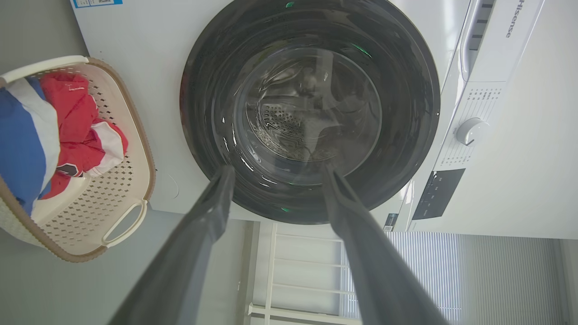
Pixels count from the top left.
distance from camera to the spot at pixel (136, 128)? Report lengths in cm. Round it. 45
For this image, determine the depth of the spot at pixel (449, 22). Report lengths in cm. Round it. 34
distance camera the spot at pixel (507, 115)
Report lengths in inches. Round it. 17
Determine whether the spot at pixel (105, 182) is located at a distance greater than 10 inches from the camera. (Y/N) Y.
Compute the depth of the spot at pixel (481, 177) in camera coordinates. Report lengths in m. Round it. 0.51
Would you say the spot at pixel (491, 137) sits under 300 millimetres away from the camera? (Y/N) N.
